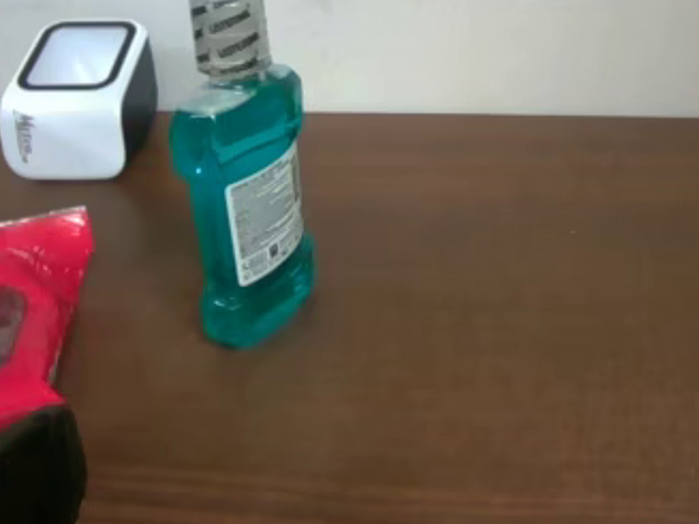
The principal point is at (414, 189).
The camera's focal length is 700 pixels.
- How far is the blue bottle from the closed-fingertip point along each camera axis (x right, y down, z forward)? Report x, y, z in cm, measured from the fingertips.
= -7.6, -6.3, 20.7
